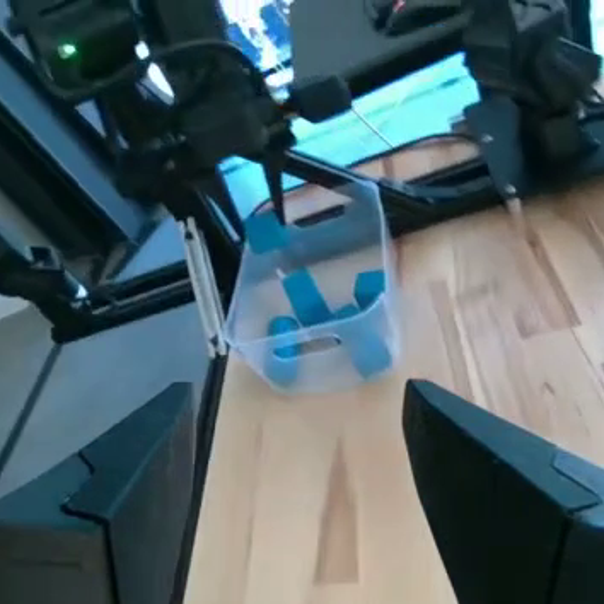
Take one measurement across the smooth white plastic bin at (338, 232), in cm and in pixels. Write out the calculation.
Actual span ≈ 14.8 cm
Edges: (234, 291), (396, 284)
Span in pixels = √((396 − 234)² + (291 − 284)²) = 162 px
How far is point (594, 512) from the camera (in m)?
0.059
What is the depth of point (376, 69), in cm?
83.0
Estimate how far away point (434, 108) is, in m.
0.750
